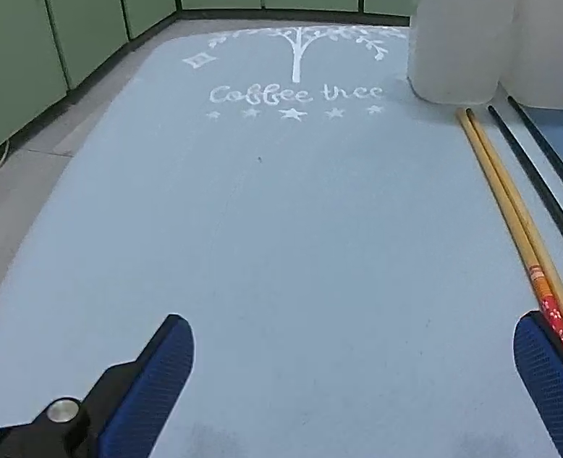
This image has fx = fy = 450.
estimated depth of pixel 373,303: 18.4cm.
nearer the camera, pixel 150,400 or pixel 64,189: Pixel 150,400.
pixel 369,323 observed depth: 17.7cm.
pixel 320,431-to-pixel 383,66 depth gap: 19.7cm.
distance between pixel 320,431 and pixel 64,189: 21.3cm.
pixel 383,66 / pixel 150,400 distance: 32.6cm.
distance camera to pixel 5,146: 129.2cm.
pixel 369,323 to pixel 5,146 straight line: 152.3cm.
